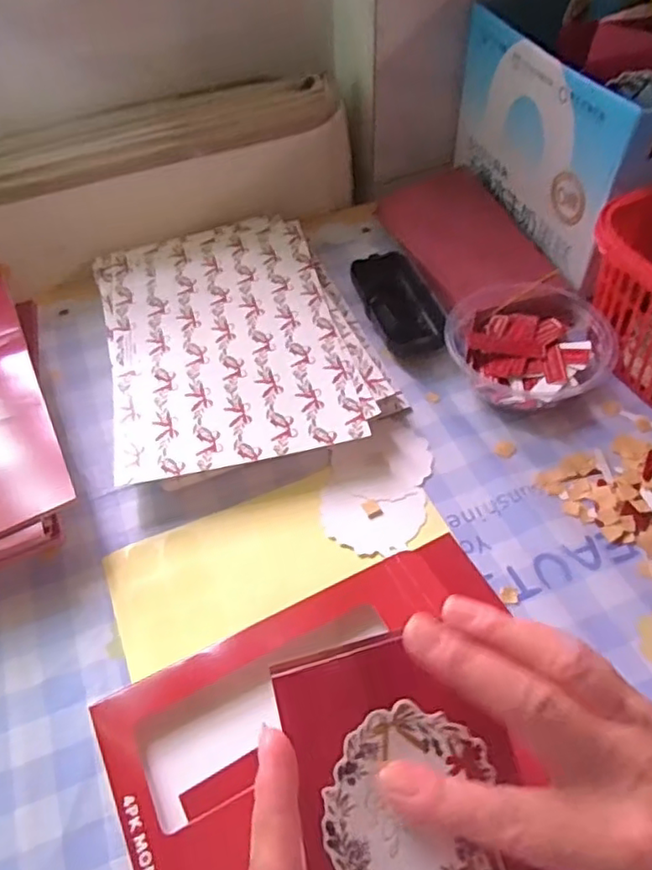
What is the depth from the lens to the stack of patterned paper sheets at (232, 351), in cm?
50.8
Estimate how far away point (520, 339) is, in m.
0.451
